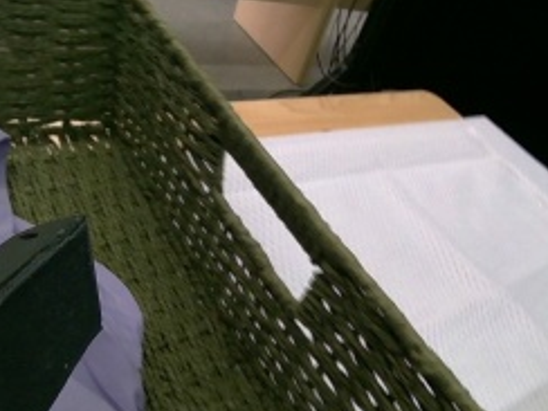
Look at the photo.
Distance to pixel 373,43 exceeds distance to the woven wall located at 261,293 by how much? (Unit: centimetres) approximately 130.8 cm
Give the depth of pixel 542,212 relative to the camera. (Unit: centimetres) approximately 48.7 cm
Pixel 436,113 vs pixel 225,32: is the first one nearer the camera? yes
